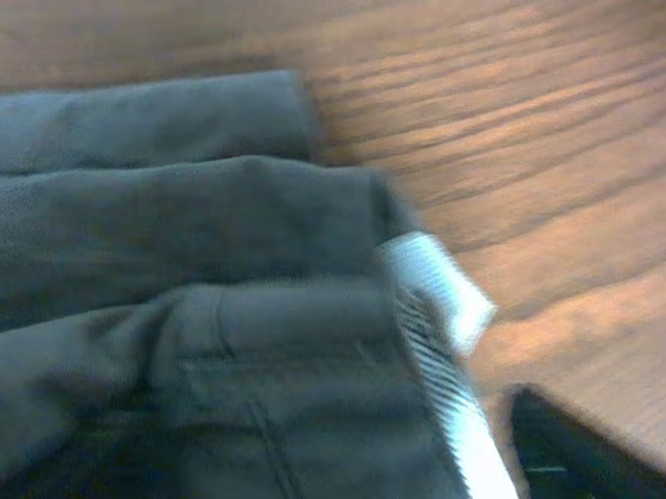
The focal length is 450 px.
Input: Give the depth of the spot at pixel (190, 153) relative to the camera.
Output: 11.2 centimetres.
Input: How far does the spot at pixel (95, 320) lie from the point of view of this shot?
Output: 9.2 centimetres.
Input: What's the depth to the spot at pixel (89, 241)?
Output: 10.1 centimetres.
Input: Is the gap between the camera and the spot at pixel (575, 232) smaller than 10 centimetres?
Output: No.
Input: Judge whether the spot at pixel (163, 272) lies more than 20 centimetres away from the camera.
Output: No.
